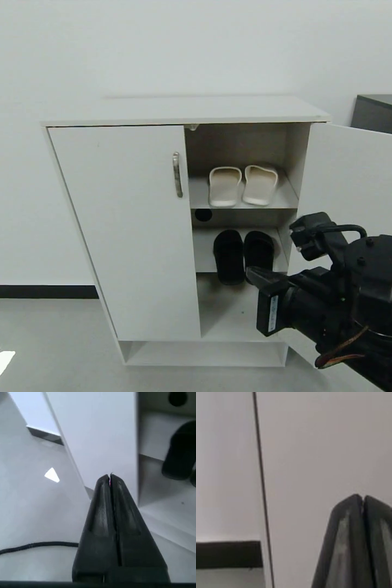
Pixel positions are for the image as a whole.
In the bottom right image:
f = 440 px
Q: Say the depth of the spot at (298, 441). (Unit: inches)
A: 22.1 in
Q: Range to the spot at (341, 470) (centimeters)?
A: 59.0 cm
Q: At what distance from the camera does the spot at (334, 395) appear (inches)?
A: 20.9 in
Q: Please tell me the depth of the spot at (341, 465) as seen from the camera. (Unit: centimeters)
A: 58.4 cm
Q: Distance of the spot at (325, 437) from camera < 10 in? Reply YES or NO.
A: NO
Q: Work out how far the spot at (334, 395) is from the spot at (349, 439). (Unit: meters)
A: 0.062 m
